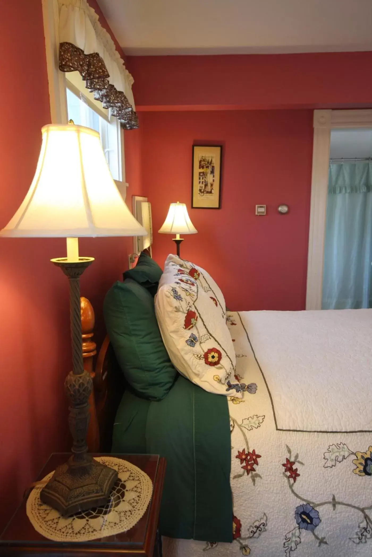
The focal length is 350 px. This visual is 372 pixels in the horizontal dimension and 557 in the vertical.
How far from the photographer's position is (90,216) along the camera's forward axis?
72 centimetres

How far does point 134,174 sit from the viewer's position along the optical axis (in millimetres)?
2770

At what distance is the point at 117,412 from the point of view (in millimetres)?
1282

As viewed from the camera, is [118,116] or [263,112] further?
[263,112]

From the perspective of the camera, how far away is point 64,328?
1222 mm

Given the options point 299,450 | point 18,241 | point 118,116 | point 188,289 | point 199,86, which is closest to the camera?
point 18,241

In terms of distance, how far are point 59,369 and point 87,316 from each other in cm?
29

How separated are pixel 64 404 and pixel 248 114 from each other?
2748 mm

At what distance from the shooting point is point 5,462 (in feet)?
2.82

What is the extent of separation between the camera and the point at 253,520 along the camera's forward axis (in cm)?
108

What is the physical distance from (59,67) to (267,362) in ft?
4.51

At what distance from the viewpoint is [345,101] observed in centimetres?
239

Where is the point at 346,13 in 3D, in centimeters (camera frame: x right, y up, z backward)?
(86, 142, -189)

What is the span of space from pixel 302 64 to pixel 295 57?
0.07 m

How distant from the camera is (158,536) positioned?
0.97m

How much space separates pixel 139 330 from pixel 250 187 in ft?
7.37

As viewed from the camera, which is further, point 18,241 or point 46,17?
point 46,17

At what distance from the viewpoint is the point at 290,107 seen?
249 cm

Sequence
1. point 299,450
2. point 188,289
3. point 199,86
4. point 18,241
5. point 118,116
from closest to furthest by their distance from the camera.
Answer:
point 18,241
point 299,450
point 188,289
point 118,116
point 199,86

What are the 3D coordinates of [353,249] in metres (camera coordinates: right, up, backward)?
(1.97, 0.34, -4.18)

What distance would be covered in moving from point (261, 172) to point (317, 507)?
2.62m

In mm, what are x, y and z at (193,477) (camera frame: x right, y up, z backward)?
(24, -625, -1114)

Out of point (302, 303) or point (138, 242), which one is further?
point (302, 303)
